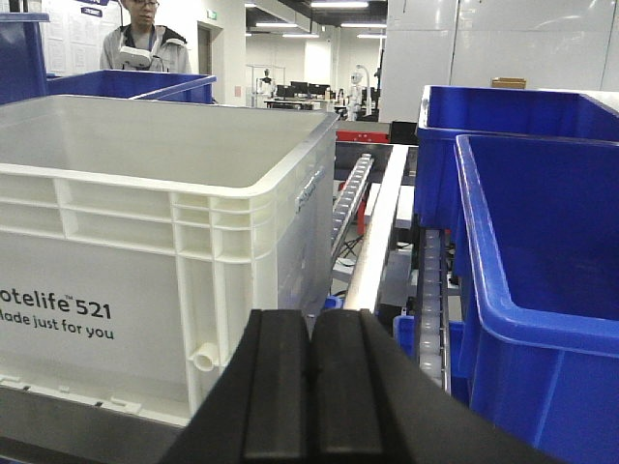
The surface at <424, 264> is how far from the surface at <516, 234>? about 15.9 centimeters
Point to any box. <145, 194>
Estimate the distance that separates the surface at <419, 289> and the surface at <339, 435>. about 59.7 centimeters
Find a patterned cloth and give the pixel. The camera can't see the patterned cloth from here.
